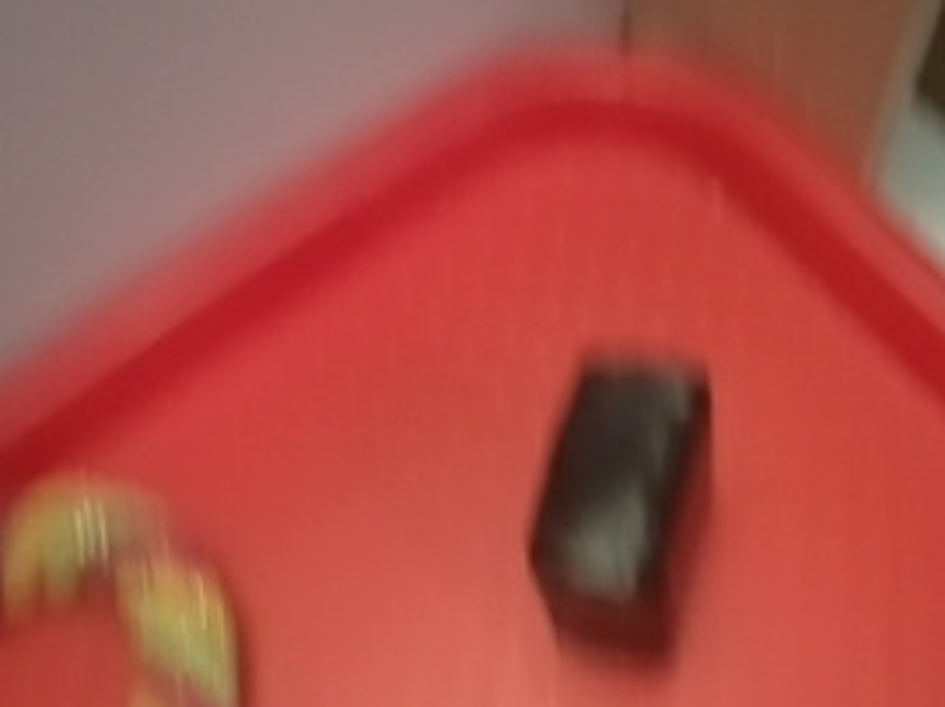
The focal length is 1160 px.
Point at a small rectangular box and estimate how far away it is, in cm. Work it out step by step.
Position in the image: (628, 467)
Endpoints: (548, 480), (698, 517)
Apparent span = √((698 - 548)² + (517 - 480)²) = 154 px
Real span ≈ 2.6 cm
Depth = focal length × real span / apparent span = 1160 × 2.6 / 154 = 19.6 cm
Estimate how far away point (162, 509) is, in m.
0.236
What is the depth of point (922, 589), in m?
0.235
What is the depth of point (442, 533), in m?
0.236
